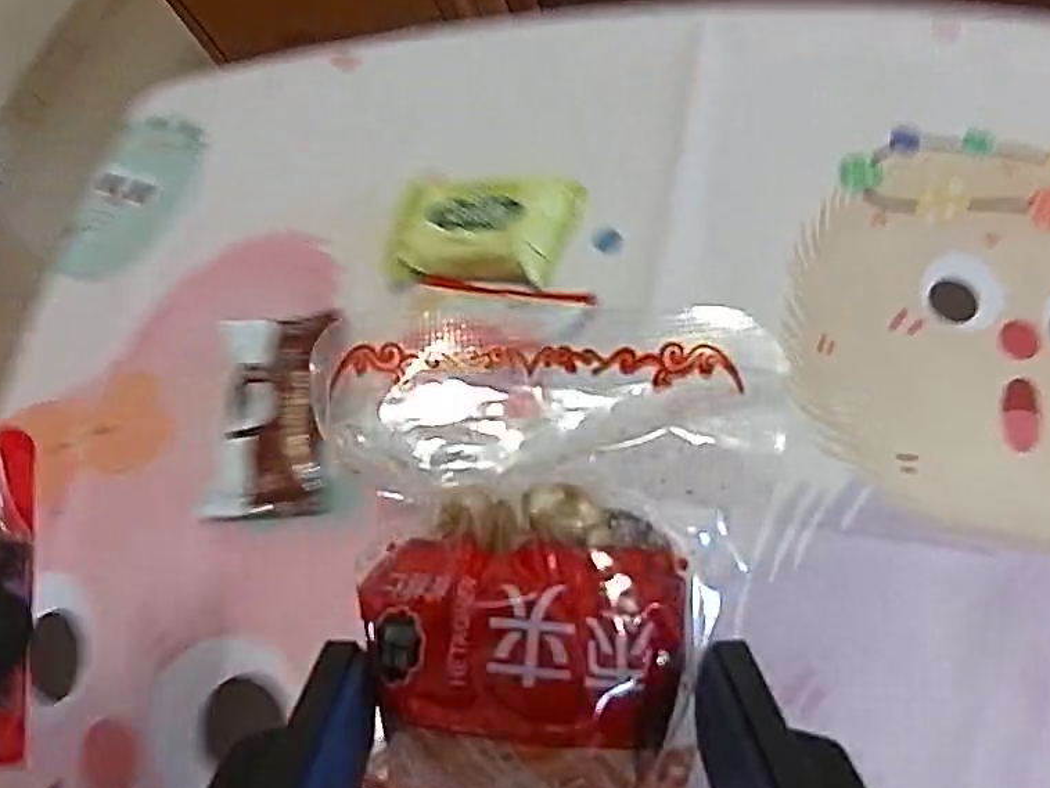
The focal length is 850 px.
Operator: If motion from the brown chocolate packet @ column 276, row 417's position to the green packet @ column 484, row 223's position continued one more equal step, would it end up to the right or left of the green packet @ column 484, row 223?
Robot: right
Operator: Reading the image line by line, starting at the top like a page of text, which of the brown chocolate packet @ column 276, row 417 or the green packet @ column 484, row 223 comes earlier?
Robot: the green packet
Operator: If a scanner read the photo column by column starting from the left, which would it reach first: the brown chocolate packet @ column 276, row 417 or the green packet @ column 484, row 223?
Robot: the brown chocolate packet
